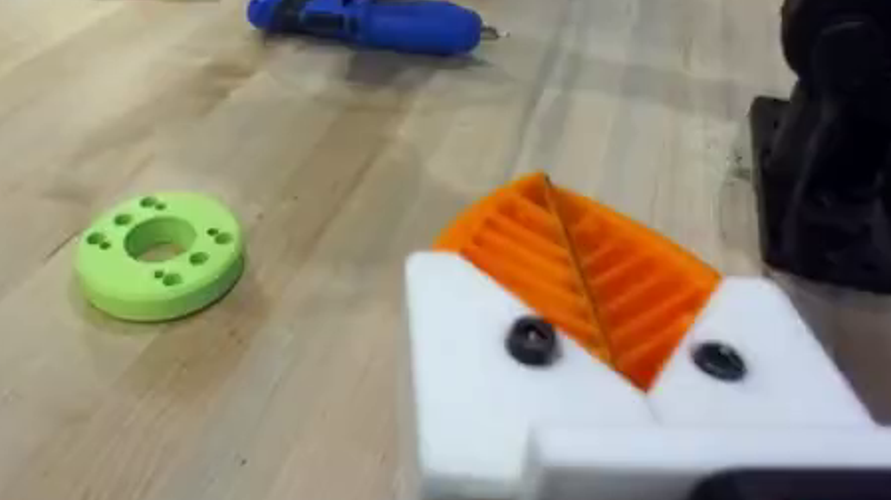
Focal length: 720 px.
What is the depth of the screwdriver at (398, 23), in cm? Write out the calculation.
Actual size ≈ 22.8 cm
Endpoints: (248, 9), (499, 34)
Size in the image = √((499 − 248)² + (34 − 9)²) = 252 px
Distance = focal length × actual size ÷ size in the image = 720 × 22.8 ÷ 252 = 65.1 cm
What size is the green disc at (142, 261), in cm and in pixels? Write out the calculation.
Actual size ≈ 8.6 cm
Endpoints: (79, 280), (241, 233)
Size in the image = √((241 − 79)² + (280 − 233)²) = 169 px
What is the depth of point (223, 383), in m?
0.342
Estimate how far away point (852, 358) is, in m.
0.364
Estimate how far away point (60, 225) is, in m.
0.434
